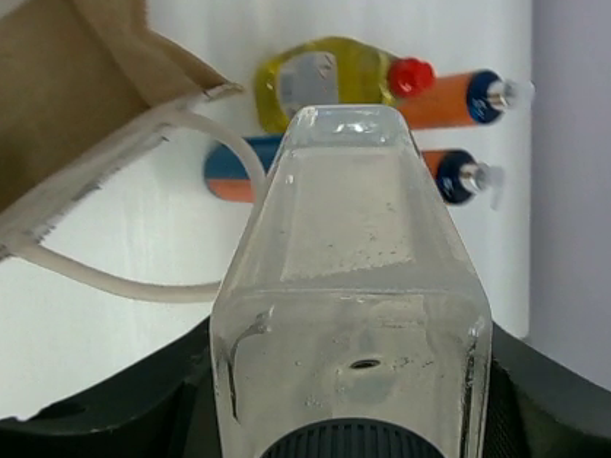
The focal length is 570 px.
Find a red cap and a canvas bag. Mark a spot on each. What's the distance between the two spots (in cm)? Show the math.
Red cap: pixel (411, 76), depth ≈ 42.1 cm
Canvas bag: pixel (22, 91), depth ≈ 43.3 cm
Gap in the image plane ≈ 29.7 cm
Depth gap = 43.3 - 42.1 = 1.2 cm
Straight-line distance = √(gap in the image plane² + depth gap²) = √(29.7² + 1.2²) = 29.7 cm
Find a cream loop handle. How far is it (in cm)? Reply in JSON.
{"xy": [94, 280], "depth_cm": 46.5}
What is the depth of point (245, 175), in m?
0.49
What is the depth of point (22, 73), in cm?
43.2
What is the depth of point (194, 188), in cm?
53.2
